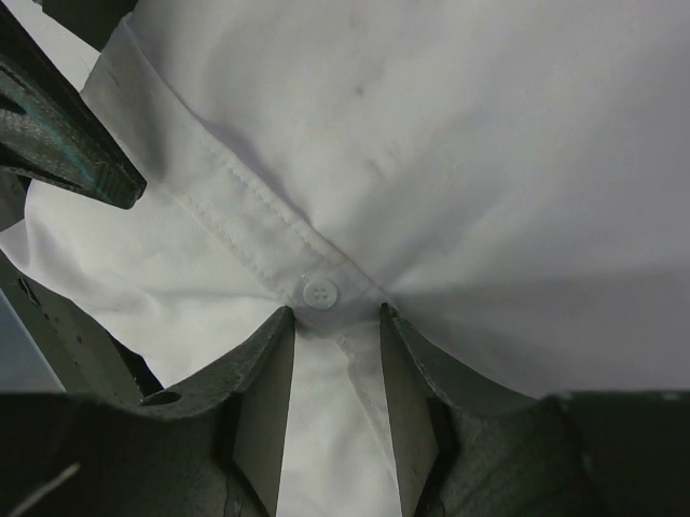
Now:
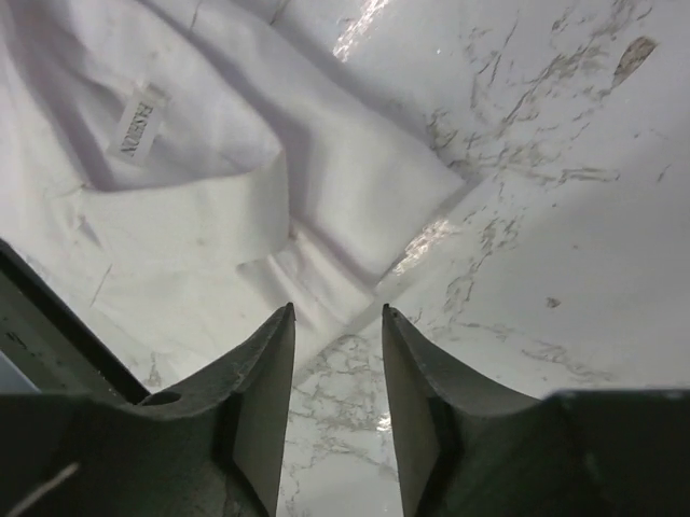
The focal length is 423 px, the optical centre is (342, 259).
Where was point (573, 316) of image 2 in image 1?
out of view
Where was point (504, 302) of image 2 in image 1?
out of view
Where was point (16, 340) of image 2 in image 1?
[28, 292]
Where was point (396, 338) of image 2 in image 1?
on the gripper
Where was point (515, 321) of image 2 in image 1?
out of view
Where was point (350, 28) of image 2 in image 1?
out of view
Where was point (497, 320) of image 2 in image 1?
out of view
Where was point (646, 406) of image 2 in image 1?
on the gripper
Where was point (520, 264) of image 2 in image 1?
out of view
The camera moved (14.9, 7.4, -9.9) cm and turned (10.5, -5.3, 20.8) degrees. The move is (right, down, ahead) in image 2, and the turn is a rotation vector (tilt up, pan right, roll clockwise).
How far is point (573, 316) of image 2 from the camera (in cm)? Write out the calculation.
In image 1: out of view, so can't triangulate
Depth by eye ≈ 18.1 cm
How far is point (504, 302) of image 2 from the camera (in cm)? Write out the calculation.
In image 1: out of view, so can't triangulate
Depth by eye ≈ 19.1 cm
